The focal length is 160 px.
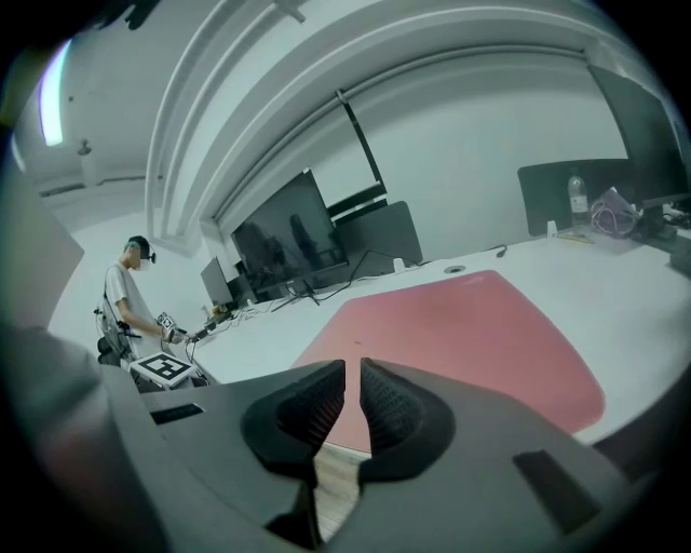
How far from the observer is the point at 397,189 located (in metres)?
0.776

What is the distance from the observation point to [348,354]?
293mm

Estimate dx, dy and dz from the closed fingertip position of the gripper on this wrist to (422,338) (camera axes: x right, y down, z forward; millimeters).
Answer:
(138, 49, 152)

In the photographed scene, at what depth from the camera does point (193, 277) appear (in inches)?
81.74

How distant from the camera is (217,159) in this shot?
3.285 ft

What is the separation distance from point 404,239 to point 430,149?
20.90 inches

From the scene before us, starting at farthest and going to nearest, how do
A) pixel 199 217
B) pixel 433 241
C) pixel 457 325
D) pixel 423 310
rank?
pixel 199 217 > pixel 433 241 > pixel 423 310 > pixel 457 325

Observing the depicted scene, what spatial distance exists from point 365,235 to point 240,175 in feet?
4.404

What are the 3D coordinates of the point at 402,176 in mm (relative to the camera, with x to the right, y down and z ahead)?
(286, -525, 742)

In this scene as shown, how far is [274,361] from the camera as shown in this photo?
0.358 m

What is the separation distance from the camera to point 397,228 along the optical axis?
22.58 inches

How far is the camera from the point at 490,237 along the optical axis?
644mm

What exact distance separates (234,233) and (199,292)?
2193 millimetres

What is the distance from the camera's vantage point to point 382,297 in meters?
0.471

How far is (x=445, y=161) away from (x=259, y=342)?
1.100 meters

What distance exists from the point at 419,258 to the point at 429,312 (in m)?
0.316

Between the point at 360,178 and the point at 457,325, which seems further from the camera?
the point at 360,178

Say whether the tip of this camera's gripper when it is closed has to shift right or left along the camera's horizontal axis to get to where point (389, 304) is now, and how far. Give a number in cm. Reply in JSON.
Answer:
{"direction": "right", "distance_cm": 11.9}

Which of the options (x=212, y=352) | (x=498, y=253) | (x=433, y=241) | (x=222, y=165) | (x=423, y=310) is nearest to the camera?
(x=423, y=310)

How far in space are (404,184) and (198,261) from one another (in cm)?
263.4

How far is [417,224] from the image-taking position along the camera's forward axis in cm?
79.3

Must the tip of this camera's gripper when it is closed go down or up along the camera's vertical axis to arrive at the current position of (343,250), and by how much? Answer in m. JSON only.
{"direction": "up", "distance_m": 0.154}

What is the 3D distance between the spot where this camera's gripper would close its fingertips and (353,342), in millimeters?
231

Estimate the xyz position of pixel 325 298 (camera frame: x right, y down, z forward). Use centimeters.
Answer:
(-8.6, 8.1, 67.1)

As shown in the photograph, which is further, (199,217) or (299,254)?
(199,217)

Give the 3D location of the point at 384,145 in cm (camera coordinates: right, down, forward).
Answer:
(20.3, -70.4, 71.5)

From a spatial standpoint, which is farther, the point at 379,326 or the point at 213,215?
the point at 213,215
